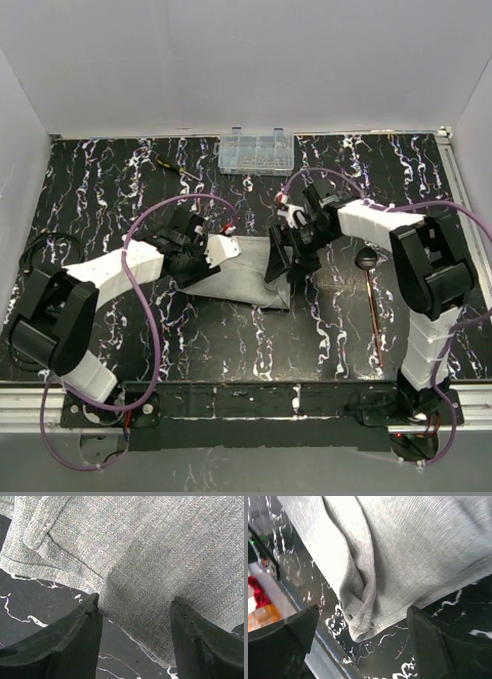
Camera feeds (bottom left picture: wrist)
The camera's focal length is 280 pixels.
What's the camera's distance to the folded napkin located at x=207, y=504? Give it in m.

0.12 meters.

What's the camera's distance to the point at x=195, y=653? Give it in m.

0.09 meters.

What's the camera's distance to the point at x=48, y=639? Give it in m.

0.09 meters.

